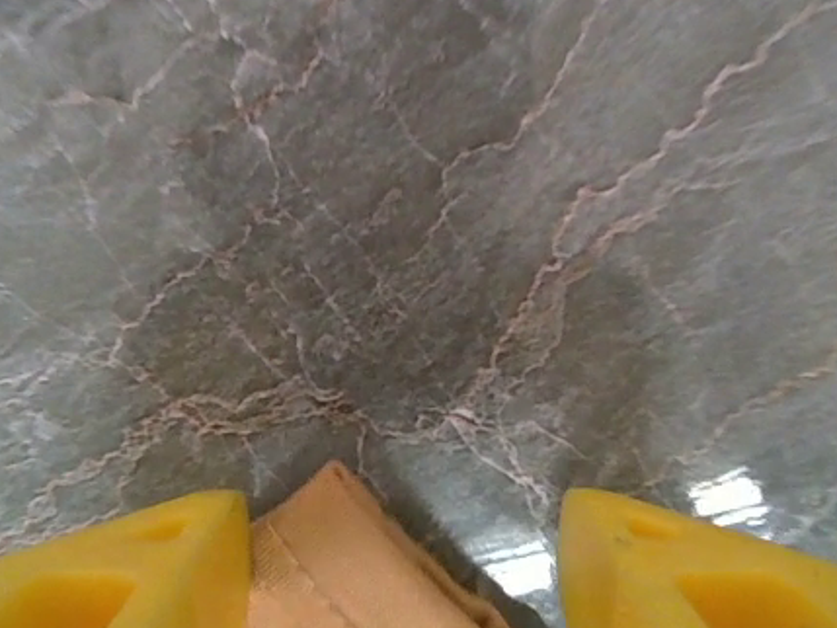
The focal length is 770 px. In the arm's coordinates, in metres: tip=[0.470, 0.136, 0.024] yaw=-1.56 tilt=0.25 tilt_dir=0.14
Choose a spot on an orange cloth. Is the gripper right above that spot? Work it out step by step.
Orange cloth: at (361, 625)
Spot straight below the gripper: (406, 509)
Error right in the image ≈ -0.006 m
Error up in the image ≈ -0.017 m
Image right, in the arm's axes = (cos(yaw), sin(yaw)) = (cos(-1.56), sin(-1.56)) = (0.011, -1.000)
Image up, in the arm's axes = (-sin(yaw), cos(yaw)) = (1.000, 0.011)
Move = error right × image right + error up × image up = -0.006 × (0.011, -1.000) + (-0.017) × (1.000, 0.011) = (-0.017, 0.006) m
New position = tip + move = (0.470, 0.136) + (-0.017, 0.006) = (0.453, 0.142) m
Length of the move = √((-0.017)² + 0.006²) = 0.018 m
Lined up (within 0.02 m)? 0.018 < 0.02, so yes
